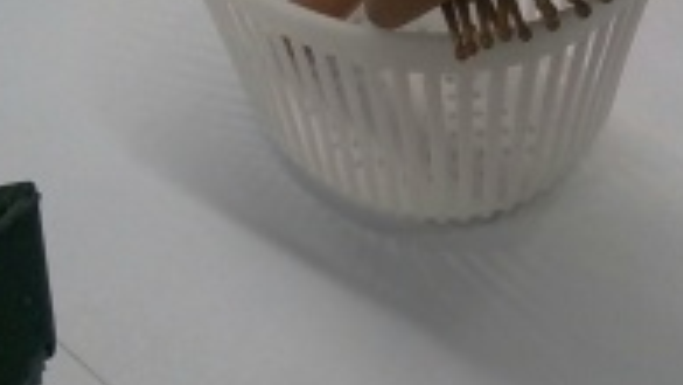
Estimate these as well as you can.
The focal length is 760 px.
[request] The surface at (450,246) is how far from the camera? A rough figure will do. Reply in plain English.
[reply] It's about 238 millimetres away.
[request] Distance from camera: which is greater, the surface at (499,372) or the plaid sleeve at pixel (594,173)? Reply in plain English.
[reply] I can't answer that: there isn't a plaid sleeve in the photo.
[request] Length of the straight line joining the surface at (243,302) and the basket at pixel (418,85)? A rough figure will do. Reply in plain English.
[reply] 97 millimetres or so.
